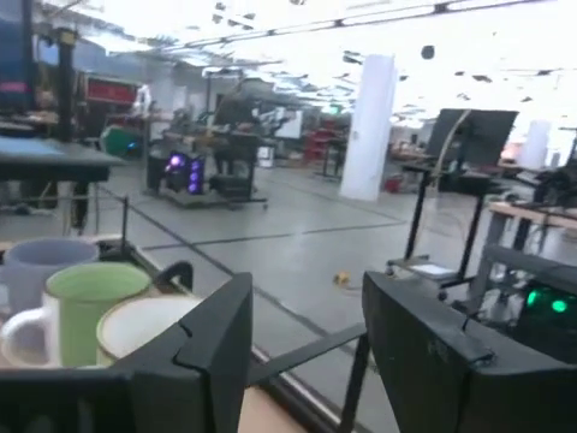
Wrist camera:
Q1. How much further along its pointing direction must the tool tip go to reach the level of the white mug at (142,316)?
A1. Around 135 millimeters

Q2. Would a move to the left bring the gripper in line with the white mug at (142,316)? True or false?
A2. True

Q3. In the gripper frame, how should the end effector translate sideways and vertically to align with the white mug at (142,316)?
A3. Left: 100 millimeters, then down: 105 millimeters

